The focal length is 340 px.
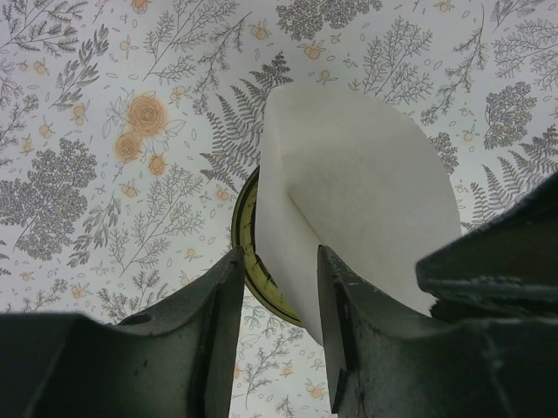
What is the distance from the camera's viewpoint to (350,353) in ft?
0.253

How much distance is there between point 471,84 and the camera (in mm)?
357

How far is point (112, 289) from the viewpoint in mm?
411

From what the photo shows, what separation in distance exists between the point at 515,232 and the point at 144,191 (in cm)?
37.7

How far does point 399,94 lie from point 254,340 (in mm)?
326

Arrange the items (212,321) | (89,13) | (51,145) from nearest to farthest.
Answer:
1. (212,321)
2. (89,13)
3. (51,145)

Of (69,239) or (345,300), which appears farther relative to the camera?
(69,239)

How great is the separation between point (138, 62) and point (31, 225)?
23.2 centimetres

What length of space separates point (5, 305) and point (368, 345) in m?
0.518

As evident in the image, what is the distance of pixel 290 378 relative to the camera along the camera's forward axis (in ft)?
1.369

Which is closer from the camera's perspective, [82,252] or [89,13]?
[89,13]

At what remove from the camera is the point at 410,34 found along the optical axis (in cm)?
35.2

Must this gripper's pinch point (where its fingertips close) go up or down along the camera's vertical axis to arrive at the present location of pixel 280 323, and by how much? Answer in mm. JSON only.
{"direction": "down", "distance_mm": 116}

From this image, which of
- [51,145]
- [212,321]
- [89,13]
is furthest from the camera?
[51,145]

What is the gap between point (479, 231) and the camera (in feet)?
0.306

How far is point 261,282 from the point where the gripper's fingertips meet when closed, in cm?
4.0

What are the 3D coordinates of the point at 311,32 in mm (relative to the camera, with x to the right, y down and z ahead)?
(29, -186, 357)

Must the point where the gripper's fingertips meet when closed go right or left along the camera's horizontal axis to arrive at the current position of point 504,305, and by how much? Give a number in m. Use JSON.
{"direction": "right", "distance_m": 0.051}

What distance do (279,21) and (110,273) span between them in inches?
13.59

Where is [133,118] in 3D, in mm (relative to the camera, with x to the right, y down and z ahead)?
(-168, -102, 379)

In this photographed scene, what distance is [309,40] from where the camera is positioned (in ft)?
1.174

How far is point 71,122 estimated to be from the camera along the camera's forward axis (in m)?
0.382

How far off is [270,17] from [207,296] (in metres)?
0.349

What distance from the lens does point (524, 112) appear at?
358 mm

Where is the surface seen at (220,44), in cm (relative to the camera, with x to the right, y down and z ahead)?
(-6.8, -17.7, 36.3)

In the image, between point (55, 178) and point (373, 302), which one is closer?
point (373, 302)

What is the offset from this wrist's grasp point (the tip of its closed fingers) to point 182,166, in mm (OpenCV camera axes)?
(-112, -68, 235)
